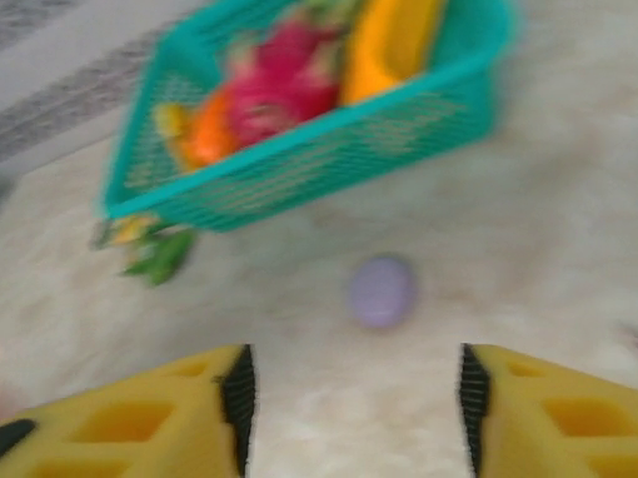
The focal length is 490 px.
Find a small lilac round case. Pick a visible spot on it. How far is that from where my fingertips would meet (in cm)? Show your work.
Where the fingertips would meet: pixel (358, 368), depth ≈ 9.3 cm
Small lilac round case: pixel (380, 292), depth ≈ 32.9 cm
Ahead = object depth - fingertip depth = 32.9 - 9.3 = 23.6 cm
Right of the fingertips ≈ 1.6 cm
Down from the fingertips ≈ 3.8 cm
Straight-line distance = √(ahead² + right² + down²) = √(23.6² + 1.6² + 3.8²) = 24.0 cm
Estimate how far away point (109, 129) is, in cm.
71.6
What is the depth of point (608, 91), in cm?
35.5
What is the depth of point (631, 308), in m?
0.270
